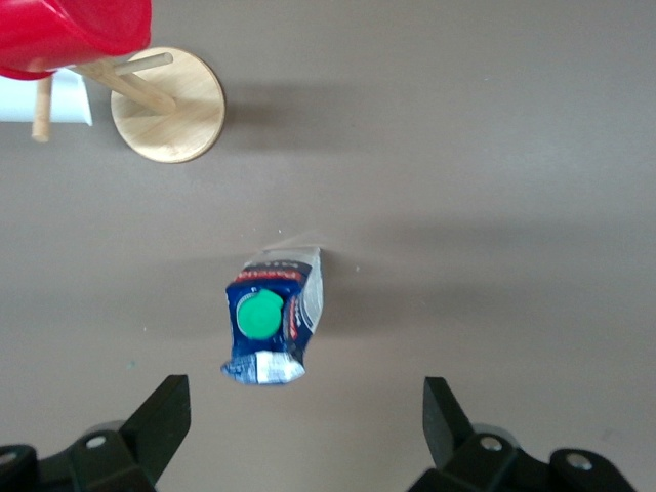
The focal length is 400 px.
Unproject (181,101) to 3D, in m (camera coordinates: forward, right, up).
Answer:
(0.444, -0.168, 0.167)

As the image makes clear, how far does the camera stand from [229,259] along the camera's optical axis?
48.1cm

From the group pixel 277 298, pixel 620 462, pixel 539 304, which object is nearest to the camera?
pixel 277 298

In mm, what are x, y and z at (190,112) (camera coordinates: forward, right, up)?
(446, -159, 156)

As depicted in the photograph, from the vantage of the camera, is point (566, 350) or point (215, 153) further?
point (566, 350)

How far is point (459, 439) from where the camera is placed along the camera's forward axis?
11.3cm

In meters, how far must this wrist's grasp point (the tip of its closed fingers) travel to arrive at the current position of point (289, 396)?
0.37

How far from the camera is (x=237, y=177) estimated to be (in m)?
0.47

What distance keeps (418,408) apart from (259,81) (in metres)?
0.45

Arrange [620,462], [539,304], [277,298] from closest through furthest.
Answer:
[277,298]
[539,304]
[620,462]

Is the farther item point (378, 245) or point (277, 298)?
point (378, 245)

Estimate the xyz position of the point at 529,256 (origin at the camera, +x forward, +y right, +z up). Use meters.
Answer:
(0.485, 0.243, -0.008)

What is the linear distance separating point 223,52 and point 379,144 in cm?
20.4

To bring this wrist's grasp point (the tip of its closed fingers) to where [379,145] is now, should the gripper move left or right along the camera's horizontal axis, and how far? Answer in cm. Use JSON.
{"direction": "right", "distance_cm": 6.7}

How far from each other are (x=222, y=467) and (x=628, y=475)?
54.4 centimetres

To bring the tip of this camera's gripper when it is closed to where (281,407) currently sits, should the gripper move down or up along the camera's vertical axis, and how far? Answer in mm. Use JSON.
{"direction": "down", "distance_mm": 140}

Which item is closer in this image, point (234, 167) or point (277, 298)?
point (277, 298)

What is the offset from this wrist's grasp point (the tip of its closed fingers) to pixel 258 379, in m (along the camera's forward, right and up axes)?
(0.126, -0.043, -0.032)

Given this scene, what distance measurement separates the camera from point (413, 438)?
519mm

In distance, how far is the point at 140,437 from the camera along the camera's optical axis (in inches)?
4.52

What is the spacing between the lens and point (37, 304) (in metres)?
0.48

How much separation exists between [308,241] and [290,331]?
0.623 feet

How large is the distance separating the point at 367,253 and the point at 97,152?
1.110 ft

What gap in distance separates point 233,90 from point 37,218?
0.28m

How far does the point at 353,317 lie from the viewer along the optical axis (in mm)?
493

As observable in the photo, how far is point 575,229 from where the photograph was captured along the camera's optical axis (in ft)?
1.58

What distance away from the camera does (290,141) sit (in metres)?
0.46
